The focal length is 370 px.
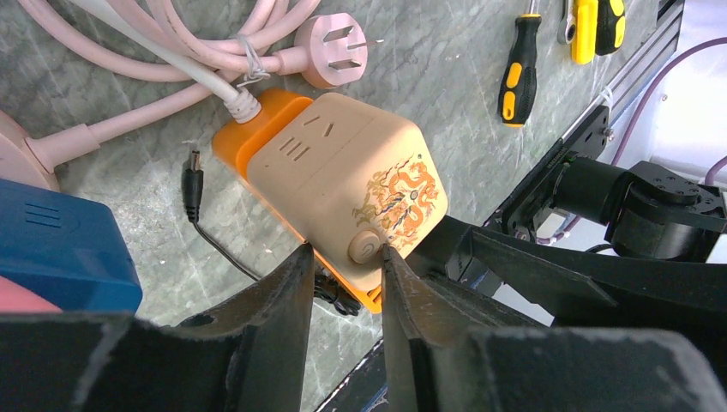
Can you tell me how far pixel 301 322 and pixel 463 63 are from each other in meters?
0.23

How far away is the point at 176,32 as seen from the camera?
0.14 metres

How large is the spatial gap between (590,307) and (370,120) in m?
0.13

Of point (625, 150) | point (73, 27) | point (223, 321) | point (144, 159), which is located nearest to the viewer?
point (223, 321)

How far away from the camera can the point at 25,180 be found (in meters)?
0.13

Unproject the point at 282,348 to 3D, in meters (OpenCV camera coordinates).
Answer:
(-0.018, 0.031, 0.083)

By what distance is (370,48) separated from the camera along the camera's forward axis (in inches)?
8.48

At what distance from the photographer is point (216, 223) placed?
0.20 metres

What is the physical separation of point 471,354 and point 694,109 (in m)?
0.72

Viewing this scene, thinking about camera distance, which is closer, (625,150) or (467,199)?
(467,199)

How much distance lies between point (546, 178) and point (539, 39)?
5.80 inches

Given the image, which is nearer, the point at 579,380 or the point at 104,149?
the point at 579,380

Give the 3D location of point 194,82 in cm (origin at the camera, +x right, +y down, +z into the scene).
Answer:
(-7.7, -5.7, 16.7)

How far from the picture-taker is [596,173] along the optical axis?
37.9 centimetres

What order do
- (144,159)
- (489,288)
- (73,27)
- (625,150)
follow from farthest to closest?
(625,150)
(489,288)
(144,159)
(73,27)

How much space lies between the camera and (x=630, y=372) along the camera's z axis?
0.03 m

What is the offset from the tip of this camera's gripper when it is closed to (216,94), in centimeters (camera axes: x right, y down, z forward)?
(-5.6, -6.6, 0.8)

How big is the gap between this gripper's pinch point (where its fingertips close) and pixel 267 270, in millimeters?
100

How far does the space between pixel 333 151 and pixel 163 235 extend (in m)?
0.11

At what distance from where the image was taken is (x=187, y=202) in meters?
0.18

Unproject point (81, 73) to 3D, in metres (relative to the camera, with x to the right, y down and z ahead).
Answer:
(-0.108, -0.052, 0.141)

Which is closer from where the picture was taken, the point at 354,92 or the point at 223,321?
the point at 223,321

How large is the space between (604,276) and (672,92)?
574 millimetres

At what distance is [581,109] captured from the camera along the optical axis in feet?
1.36

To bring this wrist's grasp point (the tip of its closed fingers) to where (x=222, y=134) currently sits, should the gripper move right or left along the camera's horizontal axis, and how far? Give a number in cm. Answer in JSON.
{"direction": "left", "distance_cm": 6.0}

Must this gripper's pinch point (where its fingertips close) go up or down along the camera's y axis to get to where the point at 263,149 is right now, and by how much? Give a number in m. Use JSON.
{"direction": "up", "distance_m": 0.041}

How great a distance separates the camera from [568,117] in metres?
0.40
